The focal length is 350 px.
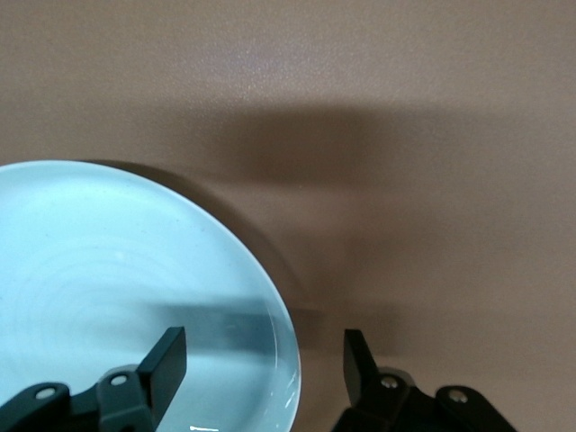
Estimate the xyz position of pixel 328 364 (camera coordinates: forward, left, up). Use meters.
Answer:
(0.169, -0.019, -0.071)

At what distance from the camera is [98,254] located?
15.5 cm

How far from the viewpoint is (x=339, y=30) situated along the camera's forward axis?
0.13 m

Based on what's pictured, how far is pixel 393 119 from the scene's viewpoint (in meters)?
0.14

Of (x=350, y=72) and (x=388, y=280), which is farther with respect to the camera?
(x=388, y=280)

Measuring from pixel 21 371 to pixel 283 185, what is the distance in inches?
6.34

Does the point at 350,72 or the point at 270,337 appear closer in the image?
the point at 350,72

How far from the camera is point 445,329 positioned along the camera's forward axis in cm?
16.1

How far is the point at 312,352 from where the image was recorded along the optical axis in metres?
0.17

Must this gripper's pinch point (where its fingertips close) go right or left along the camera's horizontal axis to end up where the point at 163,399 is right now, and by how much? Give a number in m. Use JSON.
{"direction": "left", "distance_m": 0.036}

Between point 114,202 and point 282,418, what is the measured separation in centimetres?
12.3

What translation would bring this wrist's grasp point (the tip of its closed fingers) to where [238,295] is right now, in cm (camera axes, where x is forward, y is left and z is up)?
(-0.9, 1.2, 2.5)

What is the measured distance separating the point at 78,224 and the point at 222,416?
0.12 m

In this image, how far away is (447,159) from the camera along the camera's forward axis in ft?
0.46

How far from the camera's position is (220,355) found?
16.5cm

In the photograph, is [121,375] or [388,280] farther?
[388,280]

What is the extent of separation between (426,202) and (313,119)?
0.06 m

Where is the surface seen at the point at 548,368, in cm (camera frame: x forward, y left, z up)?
(16.4, -12.3, -7.2)

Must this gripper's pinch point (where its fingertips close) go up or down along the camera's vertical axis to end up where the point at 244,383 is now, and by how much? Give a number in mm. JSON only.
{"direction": "down", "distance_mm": 21}

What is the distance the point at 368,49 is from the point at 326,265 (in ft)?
0.29

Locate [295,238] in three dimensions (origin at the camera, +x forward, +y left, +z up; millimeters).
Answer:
(153, -2, -9)

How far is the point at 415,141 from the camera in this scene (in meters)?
0.14

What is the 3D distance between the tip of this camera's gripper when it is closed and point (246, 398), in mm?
31

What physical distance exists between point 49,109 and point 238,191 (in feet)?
0.28

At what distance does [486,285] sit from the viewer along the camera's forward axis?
154mm
